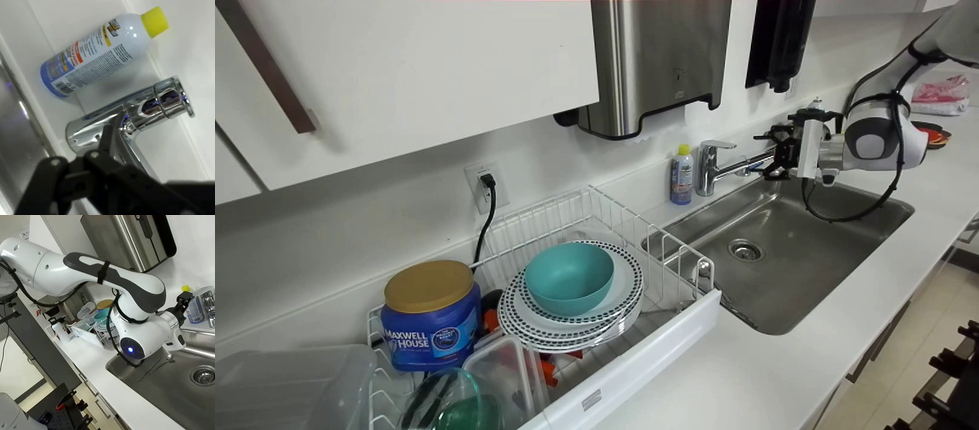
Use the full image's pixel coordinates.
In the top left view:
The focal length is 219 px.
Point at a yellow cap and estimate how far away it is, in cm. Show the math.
Location: (155, 22)
Opposite edges: (144, 27), (165, 16)
Span in pixels = √((165 - 144)² + (27 - 16)²) = 24 px
Physical span ≈ 3.0 cm
Depth = focal length · physical span / span in pixels = 219 · 3.0 / 24 = 27.4 cm
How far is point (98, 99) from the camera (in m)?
0.389
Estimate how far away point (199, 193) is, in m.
0.090
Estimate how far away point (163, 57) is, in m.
0.354
